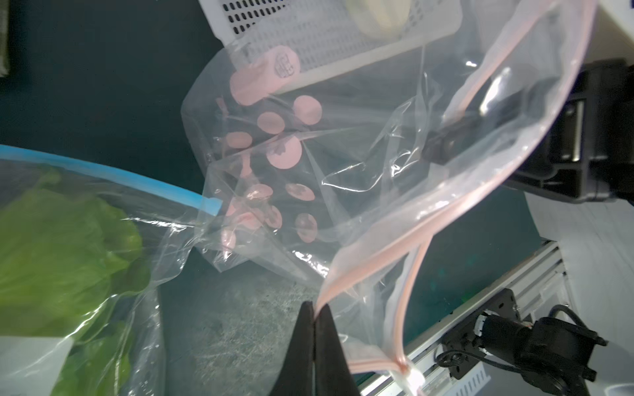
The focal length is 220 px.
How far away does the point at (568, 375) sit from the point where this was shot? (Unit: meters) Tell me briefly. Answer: Relative to the camera, the point at (568, 375) sits at a depth of 0.293 m.
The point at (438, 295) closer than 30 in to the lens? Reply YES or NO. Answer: YES
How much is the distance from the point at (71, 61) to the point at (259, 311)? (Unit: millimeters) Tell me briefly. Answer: The estimated distance from the point at (259, 311) to the point at (71, 61) is 348 mm.
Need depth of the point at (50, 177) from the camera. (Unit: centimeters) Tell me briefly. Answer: Relative to the camera, the point at (50, 177) sits at a depth of 18.9 cm.
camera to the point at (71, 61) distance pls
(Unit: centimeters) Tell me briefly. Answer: The distance from the camera to the point at (71, 61) is 24.7 cm.
